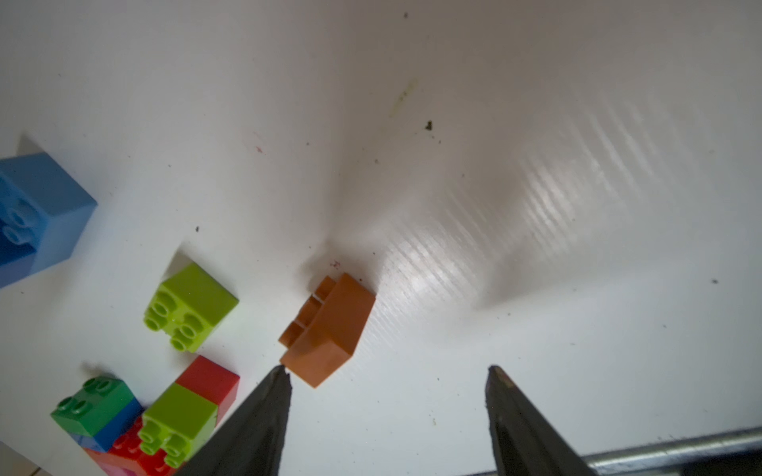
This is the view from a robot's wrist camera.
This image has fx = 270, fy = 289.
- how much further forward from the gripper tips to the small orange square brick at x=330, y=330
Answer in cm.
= 1.3
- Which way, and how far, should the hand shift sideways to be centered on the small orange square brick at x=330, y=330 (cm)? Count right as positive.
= -2.2
